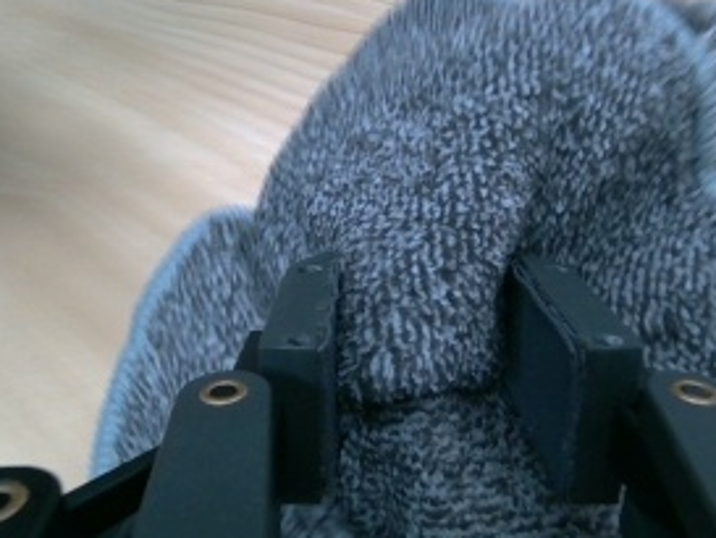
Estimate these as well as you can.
Q1. Which of pixel (549,177) or pixel (274,368) is the shorter distance from the camera?
A1. pixel (274,368)

Q2. How far back from the lens is the cloth at (533,148) in centimeters? Round it. Spell it out.
A2. ten centimetres

Q3. Tell me the distance between the cloth at (533,148) and pixel (30,90). In centimeters, please. Round it. Spell it out.
A3. twenty-two centimetres

Q4. Depth estimate for pixel (465,444), please. In centimeters, please. Round it. Spell it out.
A4. nine centimetres

Q5. From where this photo was taken, how far away is pixel (263,376) in centimeters? Round it. Spell it out.
A5. seven centimetres

